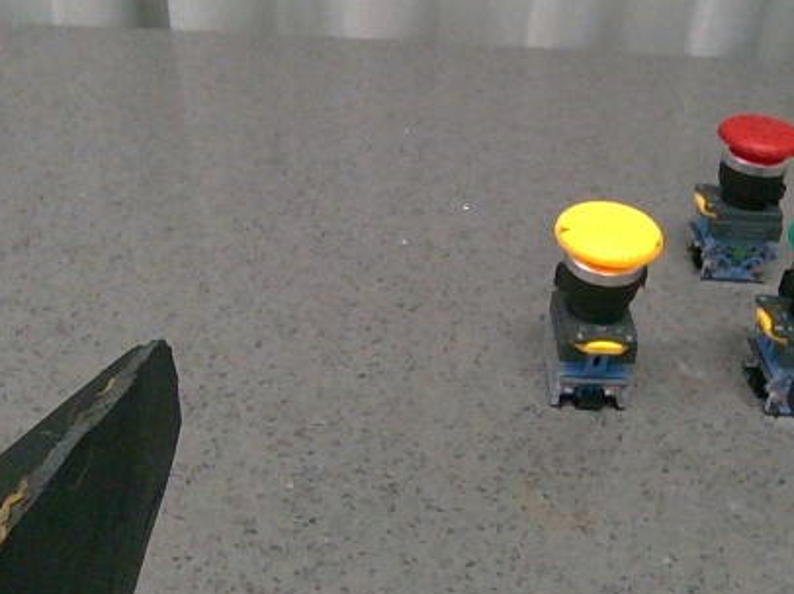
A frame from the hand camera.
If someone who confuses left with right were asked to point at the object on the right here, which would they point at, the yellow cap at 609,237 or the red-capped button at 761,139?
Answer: the yellow cap
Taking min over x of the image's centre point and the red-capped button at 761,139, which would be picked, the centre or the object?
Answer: the centre
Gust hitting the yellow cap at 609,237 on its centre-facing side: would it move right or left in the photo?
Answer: right
